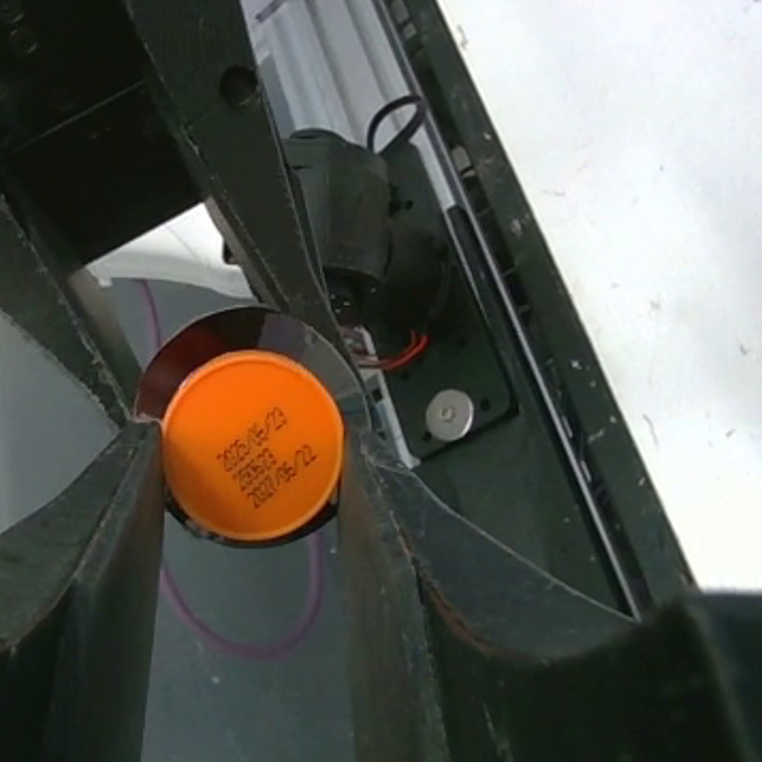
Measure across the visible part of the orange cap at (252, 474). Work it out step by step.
Physical size ≈ 2.9 cm
Edges: (252, 351), (252, 541)
Size in the image = 541 - 351 = 190 px
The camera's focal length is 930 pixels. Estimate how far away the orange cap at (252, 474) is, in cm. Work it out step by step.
Depth = focal length * physical size / size in the image = 930 * 2.9 / 190 = 14.2 cm
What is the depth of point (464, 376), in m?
0.521
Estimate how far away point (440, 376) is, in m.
0.531
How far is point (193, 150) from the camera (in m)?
0.178
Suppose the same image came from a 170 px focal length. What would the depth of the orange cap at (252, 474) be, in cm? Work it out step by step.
Depth = focal length * physical size / size in the image = 170 * 2.9 / 190 = 2.6 cm
